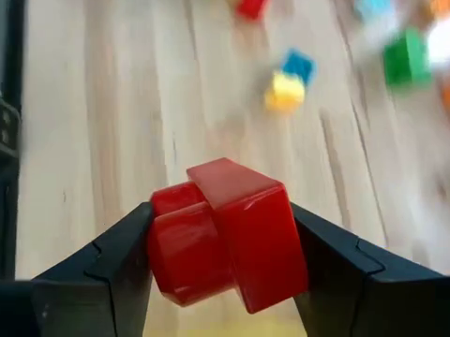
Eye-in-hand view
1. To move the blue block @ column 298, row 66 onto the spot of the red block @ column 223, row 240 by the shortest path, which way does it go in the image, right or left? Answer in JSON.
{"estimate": "left"}
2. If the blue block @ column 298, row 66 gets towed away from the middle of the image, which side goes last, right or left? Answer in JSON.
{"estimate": "left"}
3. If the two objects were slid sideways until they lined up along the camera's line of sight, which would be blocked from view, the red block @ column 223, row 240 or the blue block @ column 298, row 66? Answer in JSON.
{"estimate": "the blue block"}
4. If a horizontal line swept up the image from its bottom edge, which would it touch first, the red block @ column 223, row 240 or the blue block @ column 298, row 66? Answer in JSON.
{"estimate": "the red block"}
